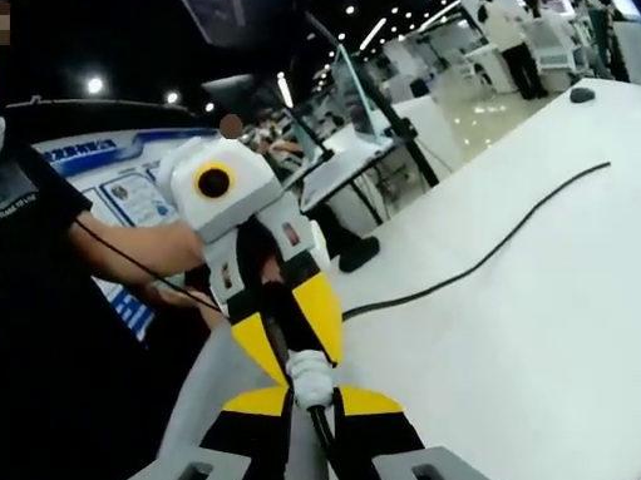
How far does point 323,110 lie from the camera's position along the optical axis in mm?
4691

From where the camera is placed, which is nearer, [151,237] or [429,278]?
[151,237]

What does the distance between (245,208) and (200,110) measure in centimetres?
398.0

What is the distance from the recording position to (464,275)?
0.334 m

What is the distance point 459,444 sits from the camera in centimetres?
16.5

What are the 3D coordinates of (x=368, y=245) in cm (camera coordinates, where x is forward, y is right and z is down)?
(54.0, 9.8, 1.0)

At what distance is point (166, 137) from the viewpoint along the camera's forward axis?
257.5 centimetres

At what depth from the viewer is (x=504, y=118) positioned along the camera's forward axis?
2367 mm

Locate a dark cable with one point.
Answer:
(324, 427)

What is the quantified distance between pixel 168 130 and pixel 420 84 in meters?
4.565

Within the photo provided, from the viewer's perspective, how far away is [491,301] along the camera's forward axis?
274 mm

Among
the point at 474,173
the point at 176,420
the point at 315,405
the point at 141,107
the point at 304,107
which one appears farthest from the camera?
the point at 304,107

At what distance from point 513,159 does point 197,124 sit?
3954 millimetres

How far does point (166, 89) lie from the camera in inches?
96.19

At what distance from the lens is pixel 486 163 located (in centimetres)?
51.2

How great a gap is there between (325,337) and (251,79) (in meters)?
1.489

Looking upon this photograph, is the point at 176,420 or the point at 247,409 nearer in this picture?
the point at 247,409

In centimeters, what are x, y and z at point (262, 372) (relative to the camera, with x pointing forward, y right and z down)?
(32.8, -7.8, 18.3)

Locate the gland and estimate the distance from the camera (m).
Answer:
(311, 379), 0.107 m
